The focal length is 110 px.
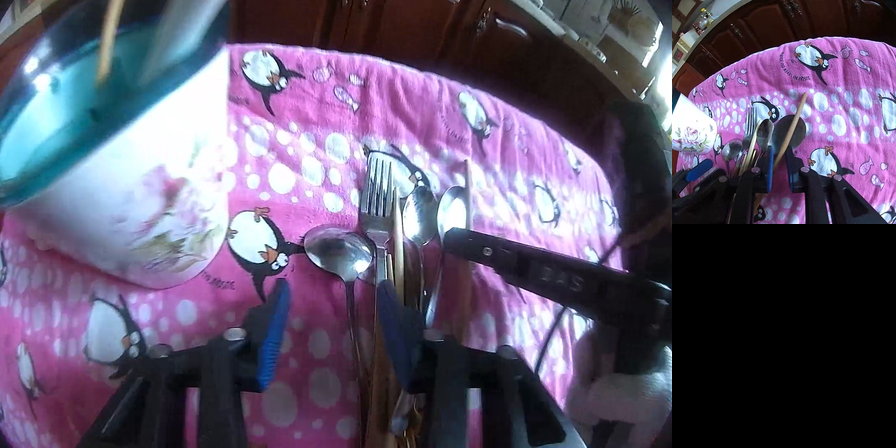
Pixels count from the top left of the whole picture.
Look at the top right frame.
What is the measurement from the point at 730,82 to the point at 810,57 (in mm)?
155

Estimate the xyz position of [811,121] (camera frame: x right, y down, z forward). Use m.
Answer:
(0.034, 0.011, 0.127)

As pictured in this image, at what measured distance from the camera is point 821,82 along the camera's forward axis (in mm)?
127

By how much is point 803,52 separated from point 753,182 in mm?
155

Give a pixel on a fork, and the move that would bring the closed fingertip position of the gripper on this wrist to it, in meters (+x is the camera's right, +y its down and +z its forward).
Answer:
(750,120), offset (-0.047, -0.035, 0.041)

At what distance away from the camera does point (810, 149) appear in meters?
0.11

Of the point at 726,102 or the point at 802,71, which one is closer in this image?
the point at 802,71

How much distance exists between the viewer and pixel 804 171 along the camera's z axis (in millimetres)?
73

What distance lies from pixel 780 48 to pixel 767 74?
4.6 cm

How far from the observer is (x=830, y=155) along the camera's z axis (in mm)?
102

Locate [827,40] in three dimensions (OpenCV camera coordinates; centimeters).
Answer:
(6.1, -10.0, 11.5)

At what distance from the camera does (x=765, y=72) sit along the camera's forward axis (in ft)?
0.51

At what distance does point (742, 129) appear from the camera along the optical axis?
6.55 inches

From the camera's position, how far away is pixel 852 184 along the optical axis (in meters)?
0.07

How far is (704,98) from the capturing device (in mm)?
244

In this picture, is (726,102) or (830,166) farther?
(726,102)

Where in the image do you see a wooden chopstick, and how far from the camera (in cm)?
[793,124], 12.5 cm

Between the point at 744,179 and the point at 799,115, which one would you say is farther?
the point at 799,115

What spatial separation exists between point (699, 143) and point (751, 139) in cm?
11.7
